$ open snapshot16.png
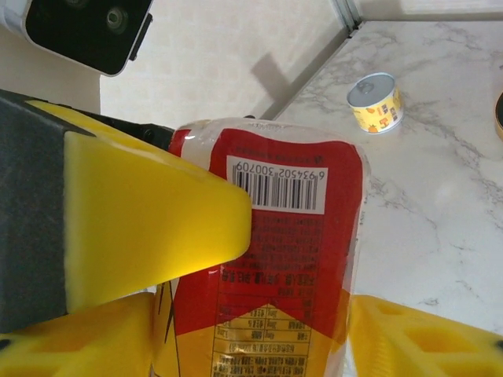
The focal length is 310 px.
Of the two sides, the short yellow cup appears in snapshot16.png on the right.
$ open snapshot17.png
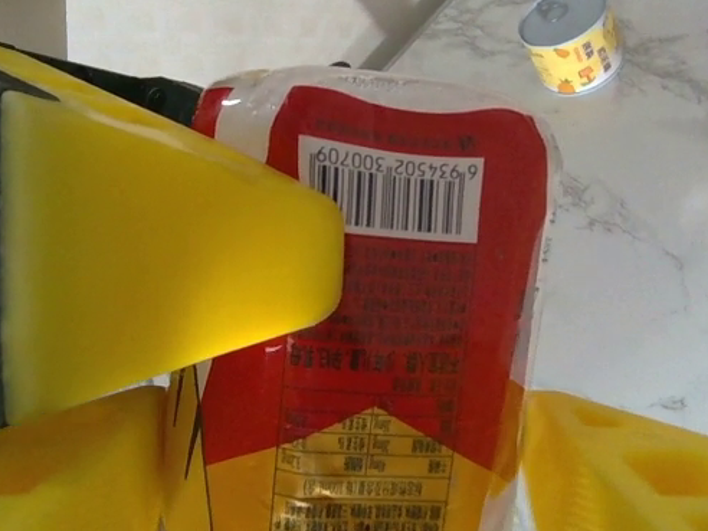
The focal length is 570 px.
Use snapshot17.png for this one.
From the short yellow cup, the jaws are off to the left as seen in the photo.
